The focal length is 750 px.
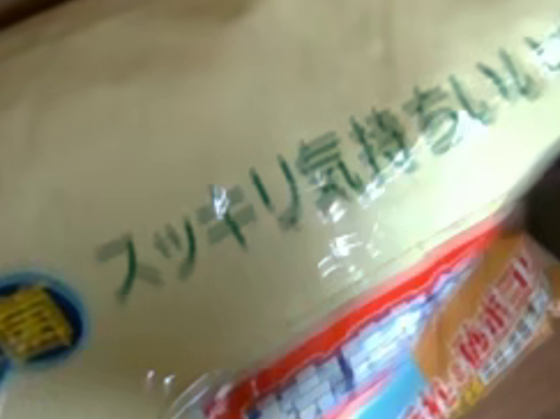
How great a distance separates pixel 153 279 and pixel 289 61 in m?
0.035

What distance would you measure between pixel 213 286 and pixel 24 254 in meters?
0.025

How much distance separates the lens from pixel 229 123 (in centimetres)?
10.0

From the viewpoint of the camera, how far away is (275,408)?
120 millimetres

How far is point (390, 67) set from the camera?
10.6cm

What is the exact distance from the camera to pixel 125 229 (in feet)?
0.326

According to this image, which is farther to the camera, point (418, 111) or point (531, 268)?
point (531, 268)

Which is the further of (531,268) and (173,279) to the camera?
(531,268)

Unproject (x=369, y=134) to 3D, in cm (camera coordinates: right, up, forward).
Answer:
(1.3, 1.1, 10.6)

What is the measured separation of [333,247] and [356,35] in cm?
3.1

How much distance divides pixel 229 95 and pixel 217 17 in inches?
0.41

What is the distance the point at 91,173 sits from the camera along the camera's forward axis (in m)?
0.097

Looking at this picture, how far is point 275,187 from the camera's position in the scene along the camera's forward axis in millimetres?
103

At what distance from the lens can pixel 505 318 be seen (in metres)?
0.150

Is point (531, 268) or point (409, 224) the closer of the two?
point (409, 224)

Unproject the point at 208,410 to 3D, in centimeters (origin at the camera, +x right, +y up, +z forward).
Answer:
(-1.1, -3.1, 11.5)

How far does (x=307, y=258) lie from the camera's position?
110 millimetres

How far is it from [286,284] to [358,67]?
1.30 inches

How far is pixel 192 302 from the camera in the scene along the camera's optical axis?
0.350 feet

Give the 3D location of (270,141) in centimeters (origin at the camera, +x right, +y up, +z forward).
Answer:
(-0.1, 0.9, 10.2)

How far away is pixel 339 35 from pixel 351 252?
3.2 cm
